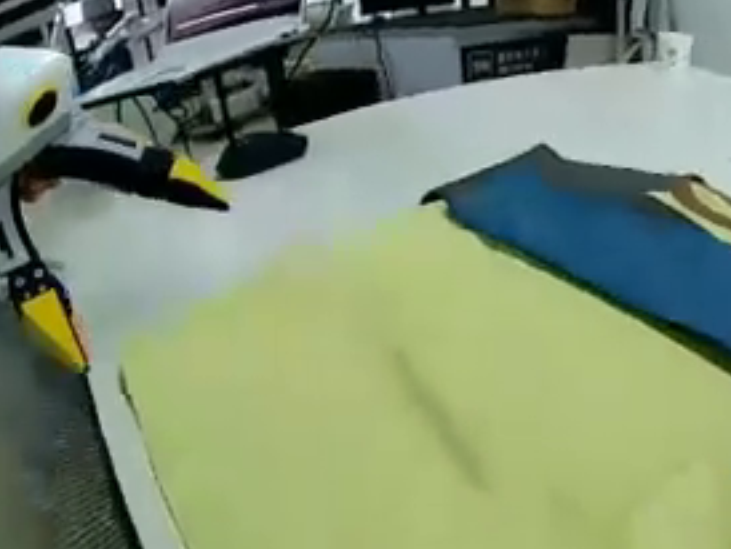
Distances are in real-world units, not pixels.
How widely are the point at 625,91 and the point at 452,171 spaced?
45.8 cm

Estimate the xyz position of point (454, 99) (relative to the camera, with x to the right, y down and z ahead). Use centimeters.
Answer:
(11.5, -24.9, 75.8)

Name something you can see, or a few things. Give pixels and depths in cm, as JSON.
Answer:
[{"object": "yellow template", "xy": [468, 475], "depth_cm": 19.0}, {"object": "blue garment", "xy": [702, 257], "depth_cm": 29.3}, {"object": "dark computer mouse", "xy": [262, 153], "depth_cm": 59.1}]

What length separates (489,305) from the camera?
0.283 metres

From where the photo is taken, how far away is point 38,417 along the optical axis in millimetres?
262

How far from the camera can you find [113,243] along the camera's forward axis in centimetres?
50.1

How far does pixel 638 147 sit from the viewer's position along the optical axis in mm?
508

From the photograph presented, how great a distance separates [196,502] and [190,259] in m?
0.242

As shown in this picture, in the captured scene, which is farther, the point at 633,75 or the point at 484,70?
the point at 484,70

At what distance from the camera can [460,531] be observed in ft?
0.554

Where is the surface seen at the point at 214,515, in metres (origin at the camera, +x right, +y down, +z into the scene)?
(-0.059, 0.088, 0.195)

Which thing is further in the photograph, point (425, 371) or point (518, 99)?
point (518, 99)

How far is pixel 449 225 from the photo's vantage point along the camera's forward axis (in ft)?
1.199

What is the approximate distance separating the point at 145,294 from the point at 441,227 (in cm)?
20.8

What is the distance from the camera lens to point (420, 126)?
0.644 metres

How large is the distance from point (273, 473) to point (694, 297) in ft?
0.734

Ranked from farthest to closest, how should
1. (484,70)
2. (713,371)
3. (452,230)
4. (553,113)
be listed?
(484,70) > (553,113) > (452,230) > (713,371)

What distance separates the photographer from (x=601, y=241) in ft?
1.056
